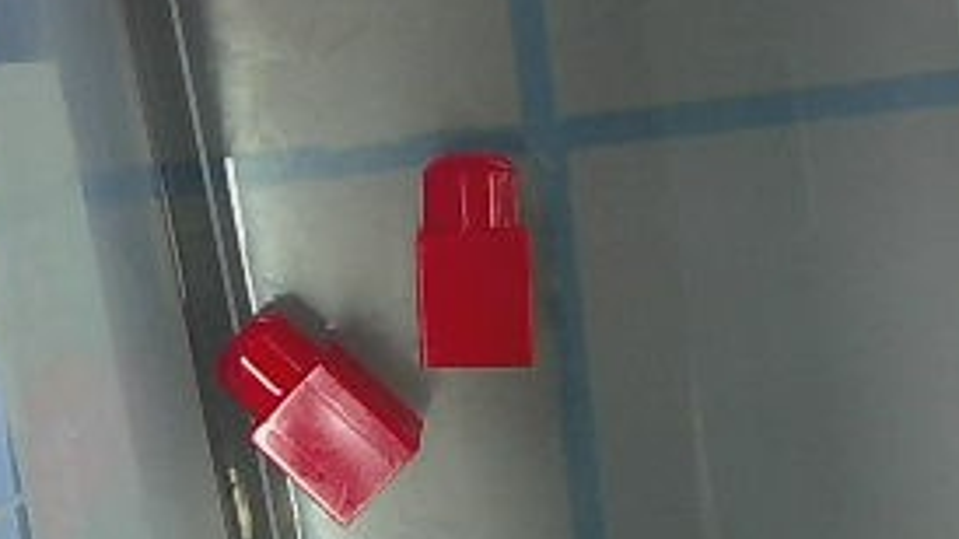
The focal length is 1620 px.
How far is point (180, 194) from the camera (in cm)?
46.5
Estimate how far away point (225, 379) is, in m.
0.451
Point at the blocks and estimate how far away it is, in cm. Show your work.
Pixel: (470, 260)
Edges: (476, 155), (476, 369)
Size in pixels = 369 - 155 = 214 px
Real size ≈ 5.8 cm
Distance from the camera = focal length * real size / size in pixels = 1620 * 5.8 / 214 = 43.9 cm
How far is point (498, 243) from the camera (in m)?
0.432
